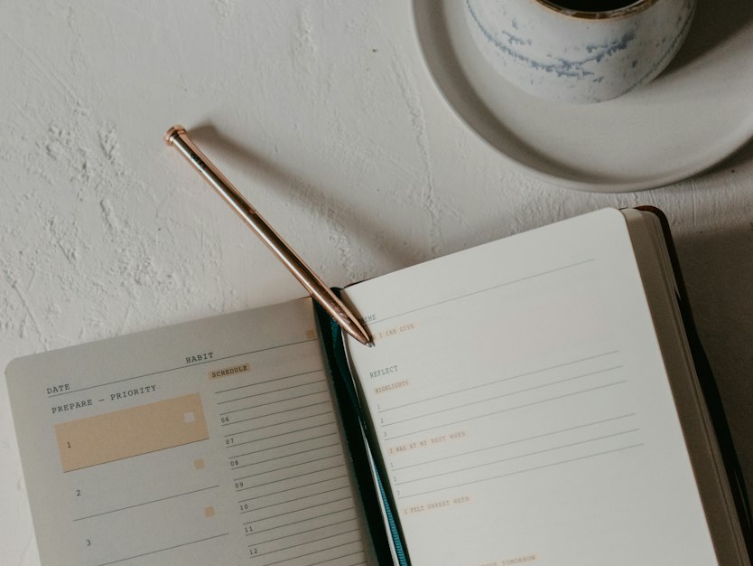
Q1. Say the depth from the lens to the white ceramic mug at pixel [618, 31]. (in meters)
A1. 0.607 m

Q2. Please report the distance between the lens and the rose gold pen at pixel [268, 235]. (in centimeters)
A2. 68.8 cm

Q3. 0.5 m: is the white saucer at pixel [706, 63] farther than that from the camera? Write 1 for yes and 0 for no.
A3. 1

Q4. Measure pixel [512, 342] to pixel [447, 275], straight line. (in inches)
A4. 1.6 in

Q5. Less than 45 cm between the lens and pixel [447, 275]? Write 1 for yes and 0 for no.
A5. 0

